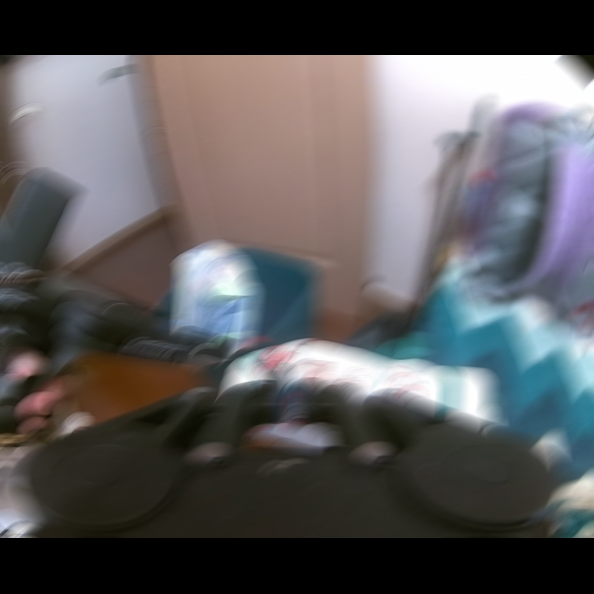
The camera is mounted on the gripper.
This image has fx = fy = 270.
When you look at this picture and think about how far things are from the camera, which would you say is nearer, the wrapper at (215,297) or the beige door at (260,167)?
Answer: wrapper
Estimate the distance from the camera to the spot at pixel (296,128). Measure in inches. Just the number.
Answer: 24.9
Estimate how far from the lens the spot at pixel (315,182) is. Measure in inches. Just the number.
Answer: 28.5
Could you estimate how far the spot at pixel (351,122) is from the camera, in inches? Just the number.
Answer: 21.9
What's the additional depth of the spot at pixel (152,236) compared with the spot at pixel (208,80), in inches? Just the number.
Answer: 49.0
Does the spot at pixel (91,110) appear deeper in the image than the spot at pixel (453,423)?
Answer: yes
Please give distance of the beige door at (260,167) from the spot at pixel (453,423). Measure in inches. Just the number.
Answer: 33.5
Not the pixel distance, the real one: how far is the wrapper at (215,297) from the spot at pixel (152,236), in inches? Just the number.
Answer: 76.6
